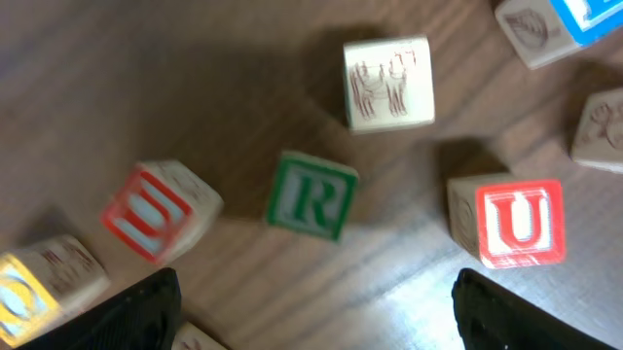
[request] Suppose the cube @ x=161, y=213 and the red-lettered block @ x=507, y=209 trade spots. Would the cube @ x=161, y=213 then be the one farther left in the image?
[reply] no
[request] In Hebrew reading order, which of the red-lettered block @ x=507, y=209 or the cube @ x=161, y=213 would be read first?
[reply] the red-lettered block
